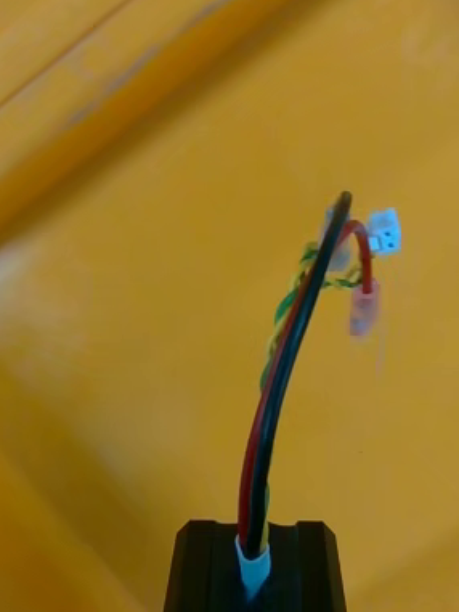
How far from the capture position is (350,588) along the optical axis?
29.9cm

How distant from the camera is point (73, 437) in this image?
284 millimetres

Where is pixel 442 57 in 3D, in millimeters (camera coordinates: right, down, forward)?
(81, -94, 228)

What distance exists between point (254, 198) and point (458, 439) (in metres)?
0.14

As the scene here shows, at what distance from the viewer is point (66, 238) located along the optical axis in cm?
25.7

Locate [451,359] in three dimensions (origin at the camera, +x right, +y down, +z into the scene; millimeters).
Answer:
(92, 22, 263)

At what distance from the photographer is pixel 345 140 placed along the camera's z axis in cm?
23.9

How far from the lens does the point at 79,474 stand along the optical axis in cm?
28.9

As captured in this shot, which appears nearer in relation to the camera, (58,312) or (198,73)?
(198,73)

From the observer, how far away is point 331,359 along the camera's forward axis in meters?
0.27

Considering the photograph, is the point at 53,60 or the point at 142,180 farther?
the point at 142,180

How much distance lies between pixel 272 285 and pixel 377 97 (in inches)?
3.34

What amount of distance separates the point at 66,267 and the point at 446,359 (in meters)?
0.16

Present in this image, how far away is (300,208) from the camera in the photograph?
24.8 centimetres

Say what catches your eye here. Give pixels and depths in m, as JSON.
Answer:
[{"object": "yellow bin", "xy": [129, 248], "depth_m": 0.256}]

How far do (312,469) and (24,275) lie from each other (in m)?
0.15

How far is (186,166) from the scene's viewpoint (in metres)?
0.24

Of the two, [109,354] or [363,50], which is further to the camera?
[109,354]
